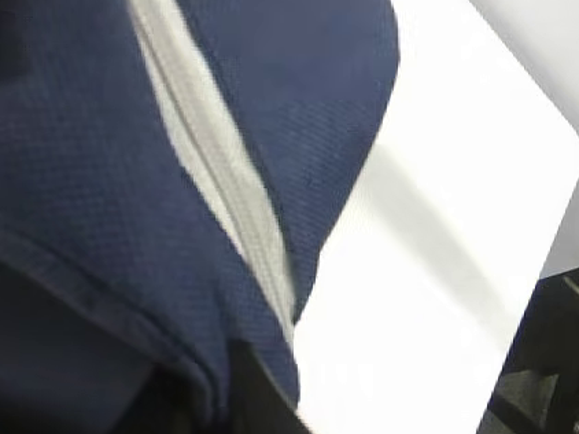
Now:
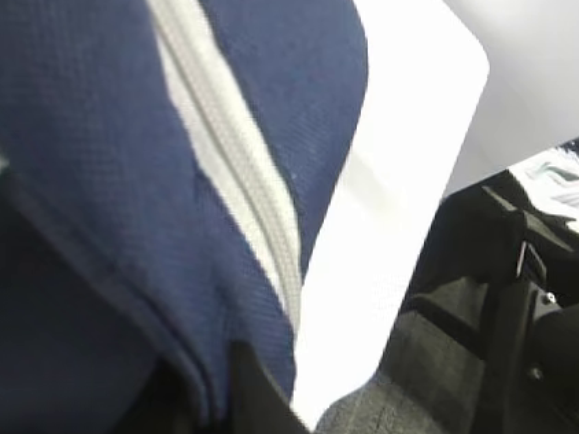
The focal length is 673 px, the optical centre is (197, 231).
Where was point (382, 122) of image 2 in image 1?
[477, 209]
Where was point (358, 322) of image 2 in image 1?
[447, 422]
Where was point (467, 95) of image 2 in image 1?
[564, 187]
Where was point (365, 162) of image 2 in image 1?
[459, 250]
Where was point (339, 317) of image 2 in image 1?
[427, 415]
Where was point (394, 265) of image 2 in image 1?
[485, 363]
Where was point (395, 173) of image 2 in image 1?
[489, 264]
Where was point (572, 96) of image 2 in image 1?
out of view
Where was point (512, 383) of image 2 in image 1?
out of view
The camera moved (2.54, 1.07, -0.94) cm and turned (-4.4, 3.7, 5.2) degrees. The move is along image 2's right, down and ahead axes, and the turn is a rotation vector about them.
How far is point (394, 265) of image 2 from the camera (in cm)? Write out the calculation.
Same point in image 1: (485, 363)
Lens distortion: small
Corrected for the turn = (485, 363) rotated by (4.4, -3.7, -5.2) degrees = (440, 284)
Shift in x = 440 - 394 = 46 px
Pixels from centre = 440 - 197 = 243 px
Depth = (focal length × move right - pixels from centre × move ahead) / shift = (673 × 2.54 - 243 × (-0.94)) / 46 = (1709.42 - (-228.42)) / 46 = 1937.84 / 46 = 42.1 cm
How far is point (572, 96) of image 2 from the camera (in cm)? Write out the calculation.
Same point in image 1: out of view, so can't triangulate
Estimated depth ≈ 63.0 cm
